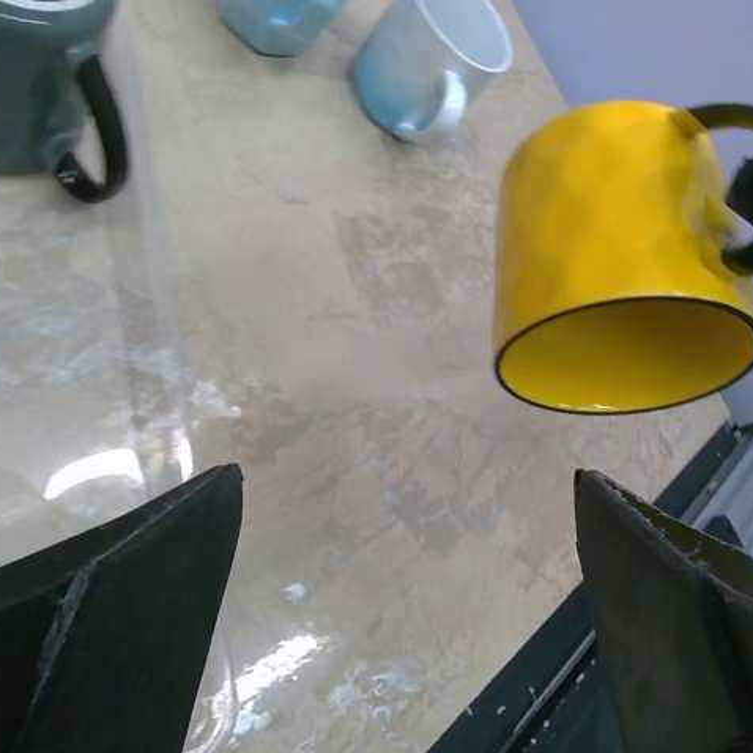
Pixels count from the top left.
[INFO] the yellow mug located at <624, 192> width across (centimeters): 7.0
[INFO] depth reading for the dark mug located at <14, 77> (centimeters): 23.8
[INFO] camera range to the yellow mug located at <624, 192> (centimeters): 18.6
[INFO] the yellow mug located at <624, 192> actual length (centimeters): 11.2
